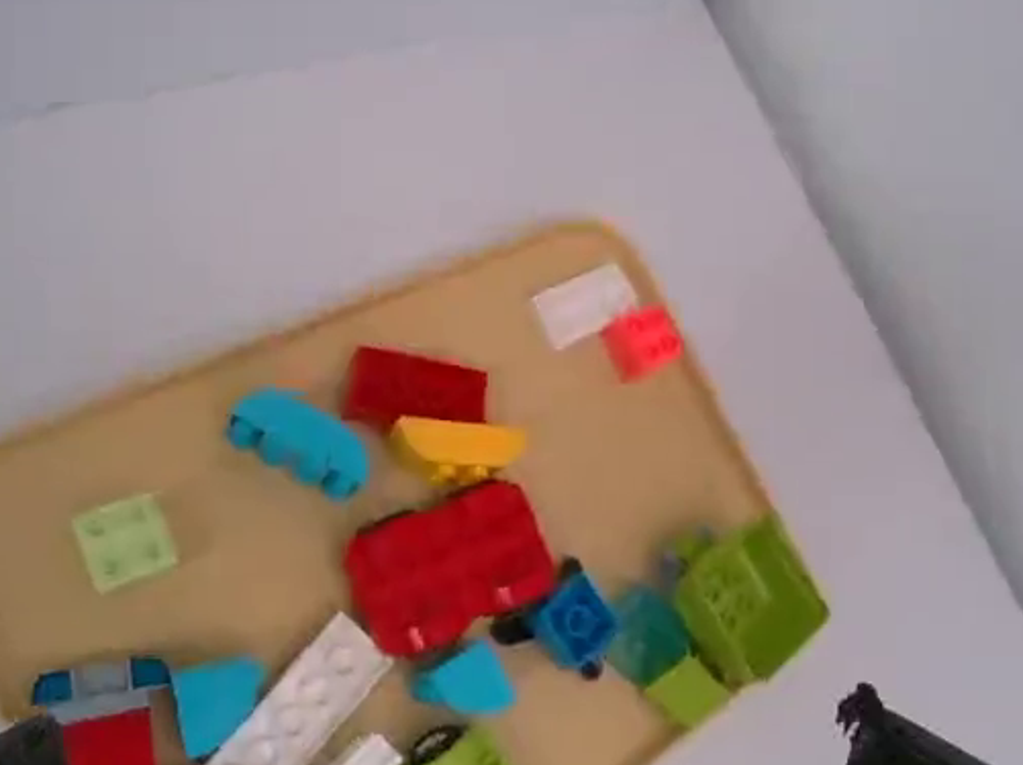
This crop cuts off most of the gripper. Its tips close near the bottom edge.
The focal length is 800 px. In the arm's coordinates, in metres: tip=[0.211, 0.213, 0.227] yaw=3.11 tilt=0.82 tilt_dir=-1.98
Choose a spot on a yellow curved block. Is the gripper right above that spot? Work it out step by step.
Yellow curved block: at (458, 445)
Where the gripper would land: (236, 725)
Offset right in the image ≈ 0.090 m
Offset up in the image ≈ 0.120 m
Image right, in the arm's axes = (cos(yaw), sin(yaw)) = (cos(3.11), sin(3.11)) = (-1.000, 0.032)
Image up, in the arm's axes = (-sin(yaw), cos(yaw)) = (-0.032, -1.000)
Move = offset right × image right + offset up × image up = 0.090 × (-1.000, 0.032) + 0.120 × (-0.032, -1.000) = (-0.094, -0.117) m
Goal = tip + move = (0.211, 0.213) + (-0.094, -0.117) = (0.117, 0.096) m
Distance to move = √((-0.094)² + (-0.117)²) = 0.150 m
Lined up (within 0.02 m)? 0.150 ≥ 0.02, so no
